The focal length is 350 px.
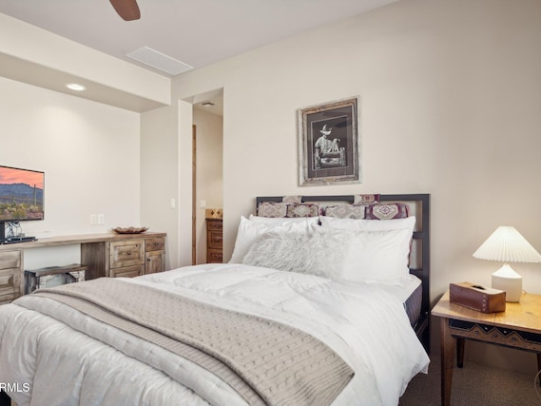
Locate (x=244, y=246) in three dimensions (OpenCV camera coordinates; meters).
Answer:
(-0.21, 0.36, 2.90)

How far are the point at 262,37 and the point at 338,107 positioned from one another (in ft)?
3.46

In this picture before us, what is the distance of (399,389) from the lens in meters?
1.55

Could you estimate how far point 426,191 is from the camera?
2.62 meters

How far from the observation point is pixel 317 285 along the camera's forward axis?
1967 millimetres

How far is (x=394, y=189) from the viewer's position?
9.02 ft

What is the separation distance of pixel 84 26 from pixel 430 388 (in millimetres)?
3881

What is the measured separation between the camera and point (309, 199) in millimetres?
3182

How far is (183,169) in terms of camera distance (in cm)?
421

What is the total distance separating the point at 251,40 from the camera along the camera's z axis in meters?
3.38

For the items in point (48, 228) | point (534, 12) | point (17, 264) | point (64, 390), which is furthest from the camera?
point (48, 228)

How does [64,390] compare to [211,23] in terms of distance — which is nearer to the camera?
[64,390]

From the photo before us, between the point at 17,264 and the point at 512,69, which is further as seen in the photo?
the point at 17,264

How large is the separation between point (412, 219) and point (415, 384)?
3.49 ft

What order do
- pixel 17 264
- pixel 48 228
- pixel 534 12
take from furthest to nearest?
1. pixel 48 228
2. pixel 17 264
3. pixel 534 12

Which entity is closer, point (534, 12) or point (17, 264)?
point (534, 12)

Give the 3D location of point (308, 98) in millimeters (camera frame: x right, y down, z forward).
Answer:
(349, -961, 3209)

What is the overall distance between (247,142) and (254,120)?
23cm

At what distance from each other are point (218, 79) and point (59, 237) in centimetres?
241

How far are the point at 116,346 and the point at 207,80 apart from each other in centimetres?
334

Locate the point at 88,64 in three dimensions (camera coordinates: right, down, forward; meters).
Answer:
(-1.83, -1.40, 3.49)

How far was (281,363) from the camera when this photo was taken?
105 cm

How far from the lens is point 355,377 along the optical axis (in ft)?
4.10
